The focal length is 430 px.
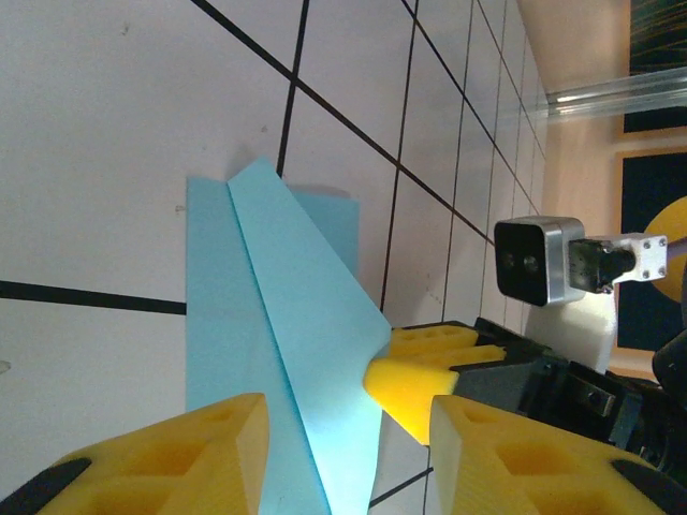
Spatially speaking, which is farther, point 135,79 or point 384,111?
point 384,111

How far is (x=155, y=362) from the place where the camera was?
130 millimetres

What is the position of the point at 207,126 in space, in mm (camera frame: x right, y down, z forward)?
(-45, -45, 143)

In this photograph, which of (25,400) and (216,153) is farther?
(216,153)

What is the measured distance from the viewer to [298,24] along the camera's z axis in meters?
0.180

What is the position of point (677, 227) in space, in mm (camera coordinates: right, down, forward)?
(508, -48, 635)

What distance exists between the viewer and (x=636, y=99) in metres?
0.675

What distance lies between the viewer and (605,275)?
19.2 cm

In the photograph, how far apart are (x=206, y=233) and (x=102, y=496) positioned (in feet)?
0.318

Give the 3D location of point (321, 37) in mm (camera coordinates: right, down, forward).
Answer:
(-9, -102, 193)

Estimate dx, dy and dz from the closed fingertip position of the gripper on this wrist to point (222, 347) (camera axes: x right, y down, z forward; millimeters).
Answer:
(-44, -3, 58)

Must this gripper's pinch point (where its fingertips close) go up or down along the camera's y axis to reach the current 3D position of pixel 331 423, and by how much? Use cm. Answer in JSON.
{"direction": "down", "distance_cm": 4.0}

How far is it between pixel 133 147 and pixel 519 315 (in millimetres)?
535

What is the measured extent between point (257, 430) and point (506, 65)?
1.646 ft

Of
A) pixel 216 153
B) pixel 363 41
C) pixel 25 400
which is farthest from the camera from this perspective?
pixel 363 41

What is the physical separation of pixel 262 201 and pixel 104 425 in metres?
0.089

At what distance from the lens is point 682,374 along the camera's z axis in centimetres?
20.5

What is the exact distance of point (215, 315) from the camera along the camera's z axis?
0.148 meters

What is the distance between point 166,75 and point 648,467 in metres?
0.149

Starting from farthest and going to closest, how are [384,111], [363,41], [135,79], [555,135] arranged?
[555,135]
[384,111]
[363,41]
[135,79]

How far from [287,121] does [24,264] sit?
0.359ft

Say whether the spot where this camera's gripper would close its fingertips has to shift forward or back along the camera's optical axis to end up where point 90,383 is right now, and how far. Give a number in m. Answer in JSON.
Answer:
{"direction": "forward", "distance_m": 0.020}

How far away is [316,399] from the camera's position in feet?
0.610

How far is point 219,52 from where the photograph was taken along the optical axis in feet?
0.479

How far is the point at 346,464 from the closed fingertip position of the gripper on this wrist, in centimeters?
12.4

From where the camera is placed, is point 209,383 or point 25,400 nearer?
point 25,400

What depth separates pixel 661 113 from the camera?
0.675 meters
